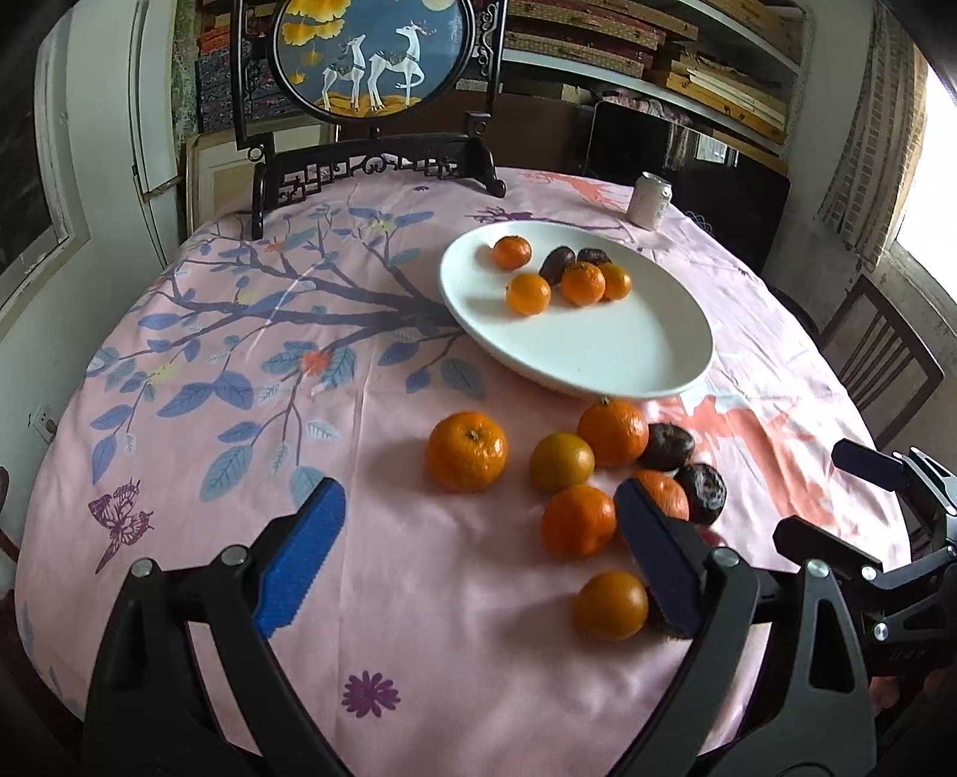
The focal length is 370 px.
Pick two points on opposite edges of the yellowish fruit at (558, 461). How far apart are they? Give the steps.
Physical size ≈ 3.7 cm
Opposite edges: (529, 472), (591, 450)
Size in pixels = √((591 − 529)² + (472 − 450)²) = 66 px
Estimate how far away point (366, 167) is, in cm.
47.5
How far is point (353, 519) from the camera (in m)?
0.180
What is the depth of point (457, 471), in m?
0.185
